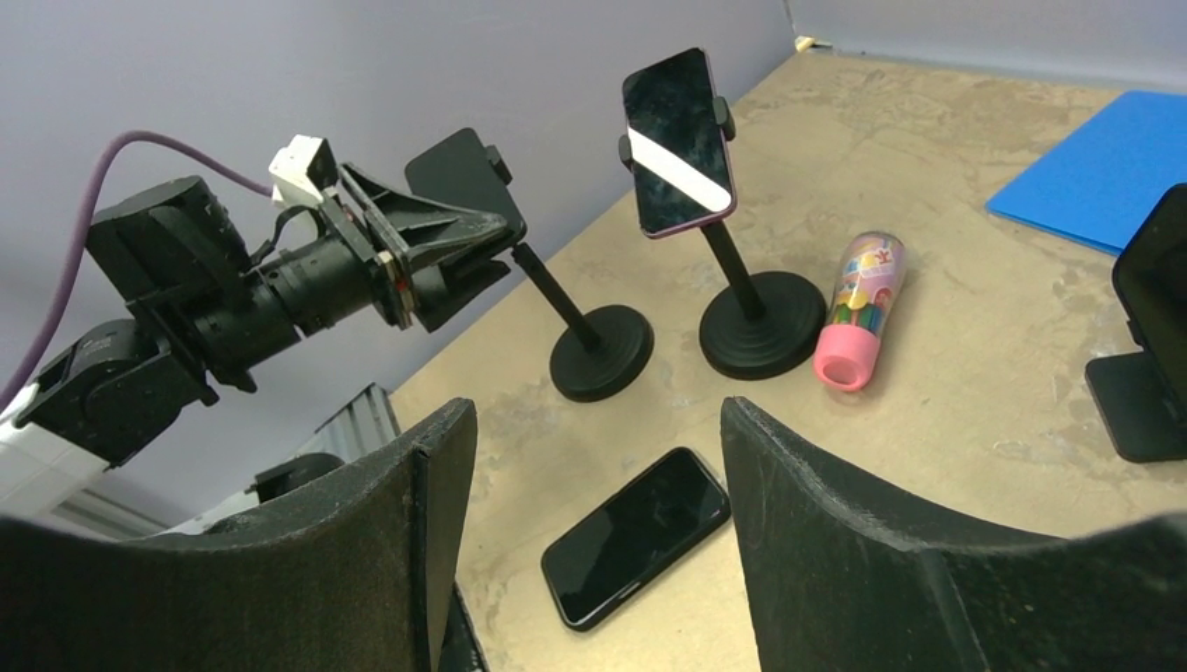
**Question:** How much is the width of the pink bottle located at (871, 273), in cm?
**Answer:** Close to 4.0 cm.

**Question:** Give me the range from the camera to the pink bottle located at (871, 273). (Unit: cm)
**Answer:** Approximately 45.9 cm.

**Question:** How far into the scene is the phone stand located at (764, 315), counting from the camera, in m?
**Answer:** Approximately 0.519 m.

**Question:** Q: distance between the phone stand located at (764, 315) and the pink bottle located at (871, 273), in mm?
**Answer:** approx 93 mm

